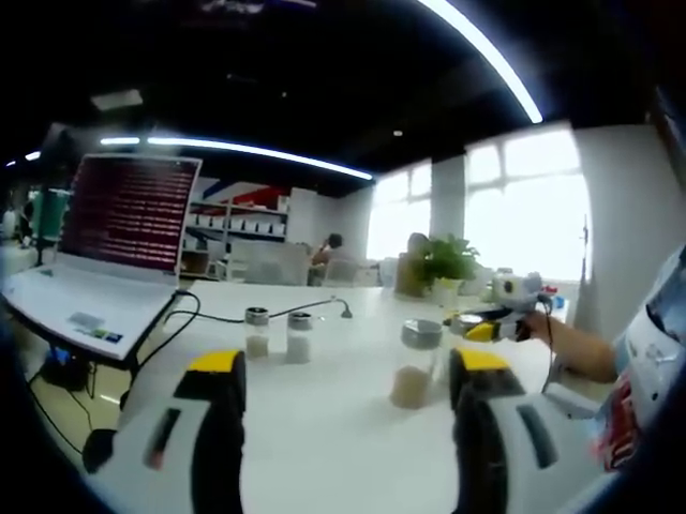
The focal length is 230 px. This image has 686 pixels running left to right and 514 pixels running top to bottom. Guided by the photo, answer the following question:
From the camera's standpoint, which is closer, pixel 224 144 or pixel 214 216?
pixel 224 144

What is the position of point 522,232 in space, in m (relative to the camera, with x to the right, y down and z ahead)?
(1.928, -0.234, 1.939)

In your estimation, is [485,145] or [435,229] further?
[435,229]

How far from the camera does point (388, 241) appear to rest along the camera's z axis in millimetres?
4145

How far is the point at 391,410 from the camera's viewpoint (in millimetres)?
250

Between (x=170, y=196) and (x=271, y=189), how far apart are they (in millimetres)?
5274

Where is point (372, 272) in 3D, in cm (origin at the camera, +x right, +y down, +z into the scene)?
(37.4, 30.3, 362.9)

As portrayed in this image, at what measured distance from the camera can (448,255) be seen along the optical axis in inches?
42.90

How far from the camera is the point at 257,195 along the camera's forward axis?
4.958m

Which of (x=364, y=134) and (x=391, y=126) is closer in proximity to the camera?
(x=391, y=126)

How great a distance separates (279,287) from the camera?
118.4 cm

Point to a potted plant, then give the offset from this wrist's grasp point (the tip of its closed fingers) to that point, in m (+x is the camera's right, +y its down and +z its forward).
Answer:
(445, 268), offset (0.498, 0.024, 0.958)

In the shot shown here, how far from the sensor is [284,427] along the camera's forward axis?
19.5 centimetres

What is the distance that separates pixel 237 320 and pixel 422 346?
0.488 m

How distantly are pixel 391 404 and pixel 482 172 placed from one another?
3.050 meters

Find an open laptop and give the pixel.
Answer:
(113, 246)

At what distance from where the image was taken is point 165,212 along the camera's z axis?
0.987 ft

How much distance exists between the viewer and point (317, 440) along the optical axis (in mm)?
182

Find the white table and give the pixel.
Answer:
[322,450]

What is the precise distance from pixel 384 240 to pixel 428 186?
1.365 metres
